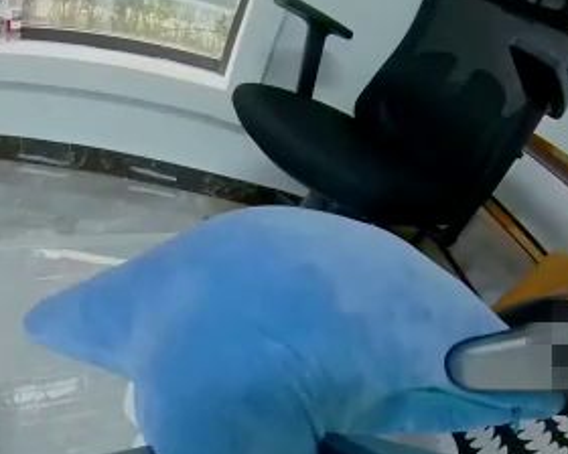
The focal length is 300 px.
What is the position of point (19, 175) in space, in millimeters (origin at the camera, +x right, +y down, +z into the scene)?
(-845, -204, 806)

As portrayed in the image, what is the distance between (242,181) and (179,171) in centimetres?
22.1

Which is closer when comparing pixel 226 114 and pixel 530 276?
pixel 530 276

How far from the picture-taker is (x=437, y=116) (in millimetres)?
777

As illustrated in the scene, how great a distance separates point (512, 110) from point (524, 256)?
13.50 inches

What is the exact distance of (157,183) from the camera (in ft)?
3.379

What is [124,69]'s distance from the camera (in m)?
0.797

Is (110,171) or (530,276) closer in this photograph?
(530,276)

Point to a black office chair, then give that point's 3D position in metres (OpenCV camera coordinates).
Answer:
(447, 104), at (0.421, -0.324, 0.761)

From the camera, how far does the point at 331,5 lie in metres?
0.833

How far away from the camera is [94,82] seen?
792 mm

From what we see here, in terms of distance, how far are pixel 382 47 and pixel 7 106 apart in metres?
1.179

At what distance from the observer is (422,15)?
84.4cm

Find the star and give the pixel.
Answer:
(282, 351)

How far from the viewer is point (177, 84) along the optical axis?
85.5 cm

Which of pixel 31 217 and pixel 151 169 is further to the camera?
pixel 151 169

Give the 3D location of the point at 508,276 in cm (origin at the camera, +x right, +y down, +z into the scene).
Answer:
(78.9, 14.6, 97.1)

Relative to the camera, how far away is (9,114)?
0.765 m

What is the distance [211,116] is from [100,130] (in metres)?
0.358
